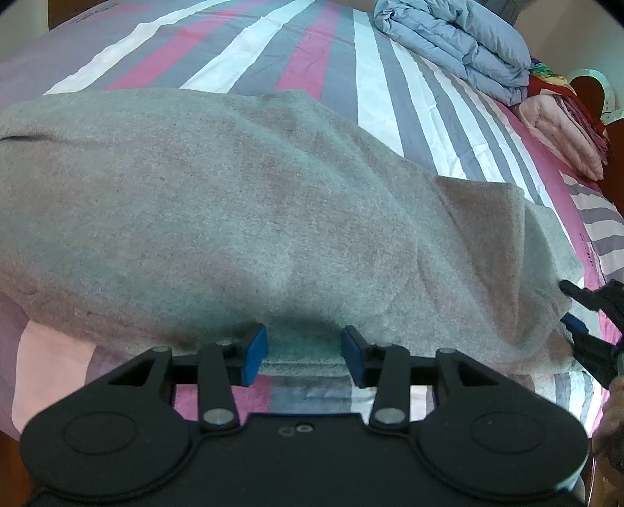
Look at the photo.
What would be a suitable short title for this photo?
Grey cloth on a striped bed

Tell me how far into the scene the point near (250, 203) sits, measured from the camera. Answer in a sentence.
Along the camera's viewing axis, the point near (250, 203) is 0.186 metres out.

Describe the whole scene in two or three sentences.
A grey piece of fabric lies spread across a bed covered with a striped sheet in pink, white, grey and purple. A bundled pale blue quilt and some folded cloths sit at the far side of the bed. A black gripper with blue-tipped fingers is in the foreground, and part of another gripper shows at the right edge.

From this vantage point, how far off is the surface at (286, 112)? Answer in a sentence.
Along the camera's viewing axis, the surface at (286, 112) is 0.240 metres out.

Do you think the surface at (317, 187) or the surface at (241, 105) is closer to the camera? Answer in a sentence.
Looking at the surface at (317, 187) and the surface at (241, 105), what sits nearer the lens is the surface at (317, 187).

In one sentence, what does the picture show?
The picture shows black grippers with blue tips near a grey piece of fabric laid out on a bed with striped bedding.

